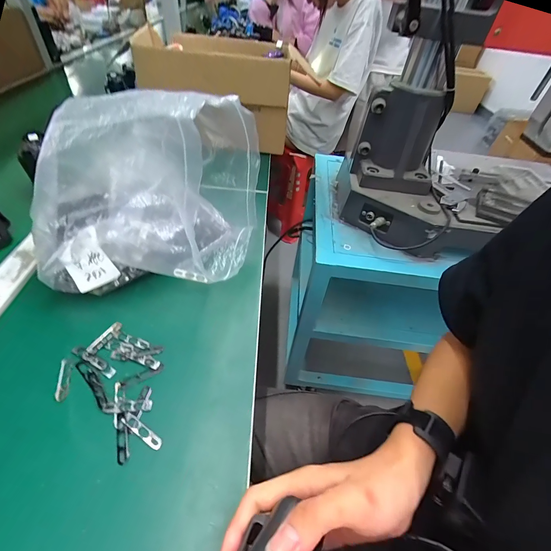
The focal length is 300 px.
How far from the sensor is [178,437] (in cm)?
27.4

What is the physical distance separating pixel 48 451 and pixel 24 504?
3.7 centimetres

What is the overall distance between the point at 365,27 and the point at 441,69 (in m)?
0.699

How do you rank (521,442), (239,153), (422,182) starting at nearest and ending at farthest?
(521,442) < (239,153) < (422,182)

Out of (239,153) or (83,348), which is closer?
(83,348)

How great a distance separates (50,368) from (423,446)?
1.193 ft

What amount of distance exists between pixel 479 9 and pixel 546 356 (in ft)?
2.280

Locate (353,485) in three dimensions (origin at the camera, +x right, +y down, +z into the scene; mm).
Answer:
(51, 139, 196)

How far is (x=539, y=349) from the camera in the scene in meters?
0.254

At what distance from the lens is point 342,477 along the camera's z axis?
0.217 m

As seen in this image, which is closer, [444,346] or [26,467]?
[26,467]

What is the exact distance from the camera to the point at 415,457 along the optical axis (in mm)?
236

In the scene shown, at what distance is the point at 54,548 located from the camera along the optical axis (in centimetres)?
21.7

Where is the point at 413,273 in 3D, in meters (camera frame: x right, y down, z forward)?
(0.280, -0.005, 0.601)

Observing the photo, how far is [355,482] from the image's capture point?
200 millimetres

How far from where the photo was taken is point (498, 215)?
62.3cm

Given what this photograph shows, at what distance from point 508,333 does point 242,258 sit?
296mm

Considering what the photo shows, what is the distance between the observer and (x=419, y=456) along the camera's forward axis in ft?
0.780

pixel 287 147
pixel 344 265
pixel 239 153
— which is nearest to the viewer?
pixel 239 153

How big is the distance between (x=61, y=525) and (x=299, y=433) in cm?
30.0

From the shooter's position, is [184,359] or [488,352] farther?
[184,359]

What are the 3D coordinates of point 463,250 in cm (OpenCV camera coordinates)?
(39.9, -5.3, 62.9)

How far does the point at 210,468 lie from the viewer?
0.260m
